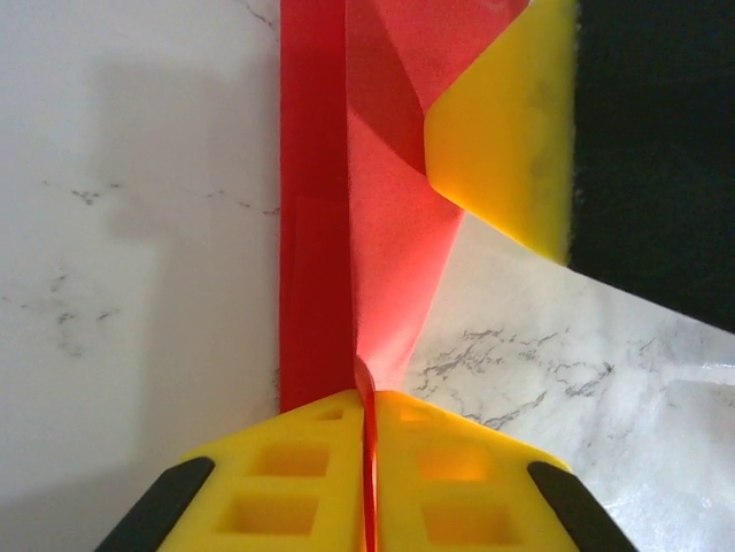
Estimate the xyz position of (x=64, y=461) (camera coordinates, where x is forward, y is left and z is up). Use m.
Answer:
(0.067, 0.046, -0.028)

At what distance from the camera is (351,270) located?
95mm

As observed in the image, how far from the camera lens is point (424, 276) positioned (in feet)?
0.348

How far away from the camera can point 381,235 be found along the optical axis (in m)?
0.099

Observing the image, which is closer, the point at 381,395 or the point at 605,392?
the point at 381,395

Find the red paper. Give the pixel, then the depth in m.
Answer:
(385, 230), 0.099 m

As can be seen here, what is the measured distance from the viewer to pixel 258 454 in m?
0.068

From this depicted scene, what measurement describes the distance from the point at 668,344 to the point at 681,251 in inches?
6.17

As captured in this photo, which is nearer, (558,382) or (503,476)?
(503,476)

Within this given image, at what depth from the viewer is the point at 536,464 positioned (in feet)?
0.205

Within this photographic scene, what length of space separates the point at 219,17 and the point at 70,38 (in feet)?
0.085

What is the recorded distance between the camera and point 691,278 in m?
0.052

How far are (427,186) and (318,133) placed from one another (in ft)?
0.094

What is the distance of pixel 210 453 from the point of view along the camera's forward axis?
0.065 metres

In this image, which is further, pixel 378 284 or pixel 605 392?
pixel 605 392

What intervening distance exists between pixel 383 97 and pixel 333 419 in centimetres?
6.8

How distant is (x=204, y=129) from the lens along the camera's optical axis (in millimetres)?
81

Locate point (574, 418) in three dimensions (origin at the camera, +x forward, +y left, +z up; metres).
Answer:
(0.141, -0.066, -0.045)
